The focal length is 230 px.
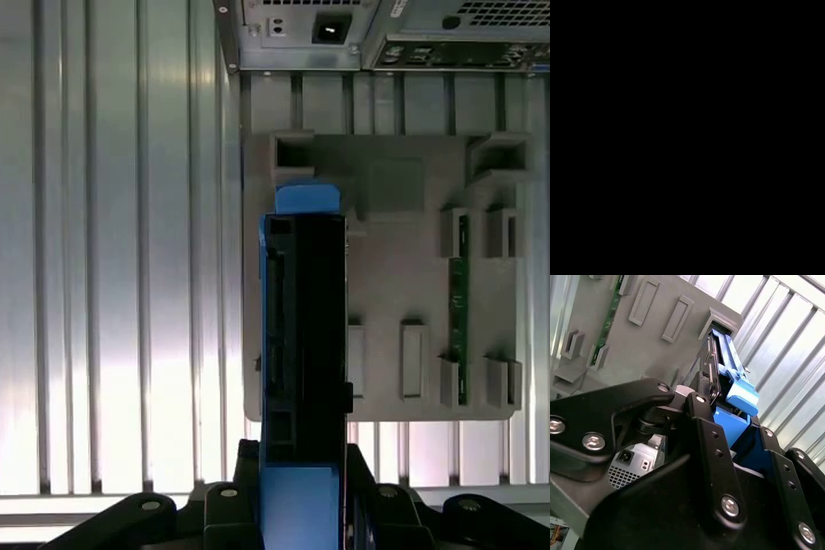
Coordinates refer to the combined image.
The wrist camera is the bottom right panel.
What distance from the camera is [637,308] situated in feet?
0.961

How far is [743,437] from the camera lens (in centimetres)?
13.0

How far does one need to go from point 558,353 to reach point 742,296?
10.96 inches

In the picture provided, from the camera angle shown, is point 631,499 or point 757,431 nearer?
point 631,499

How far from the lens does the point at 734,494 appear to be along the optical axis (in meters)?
0.068

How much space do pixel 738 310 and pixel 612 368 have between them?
19.9 cm

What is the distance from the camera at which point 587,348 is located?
13.11 inches

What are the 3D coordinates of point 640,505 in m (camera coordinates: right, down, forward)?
(-0.013, 0.025, 0.061)

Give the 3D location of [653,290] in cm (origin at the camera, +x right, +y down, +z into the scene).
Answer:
(-4.2, -15.2, 28.2)

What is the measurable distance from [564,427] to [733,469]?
0.056 metres

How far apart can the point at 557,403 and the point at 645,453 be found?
1.154 feet

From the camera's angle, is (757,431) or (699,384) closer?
(757,431)

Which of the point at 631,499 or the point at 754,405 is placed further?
the point at 754,405

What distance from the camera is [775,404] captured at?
1.205 ft

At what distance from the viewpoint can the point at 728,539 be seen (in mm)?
60

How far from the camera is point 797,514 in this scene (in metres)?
0.072

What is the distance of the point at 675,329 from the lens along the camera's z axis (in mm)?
304

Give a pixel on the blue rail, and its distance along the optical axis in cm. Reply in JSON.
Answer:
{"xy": [742, 395], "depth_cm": 13.1}
